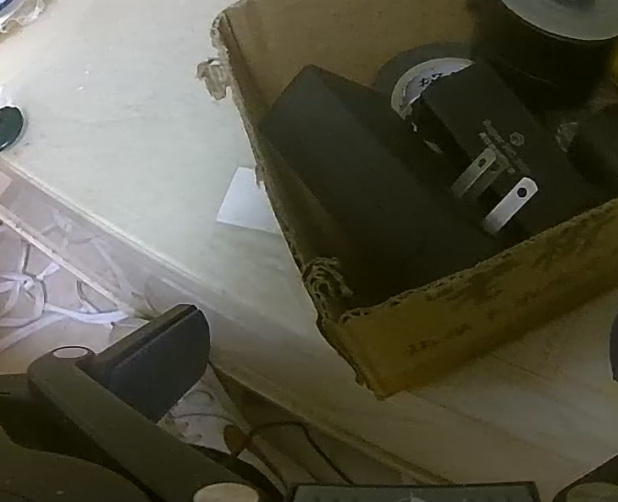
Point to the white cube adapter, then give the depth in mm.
I can't spot any white cube adapter.
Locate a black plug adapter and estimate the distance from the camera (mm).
(x=500, y=155), 192 millimeters
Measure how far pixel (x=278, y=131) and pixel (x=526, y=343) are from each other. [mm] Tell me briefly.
115 millimeters
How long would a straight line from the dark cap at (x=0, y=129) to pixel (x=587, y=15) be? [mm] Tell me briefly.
Roughly 296 millimeters.
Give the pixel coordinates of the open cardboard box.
(x=578, y=251)
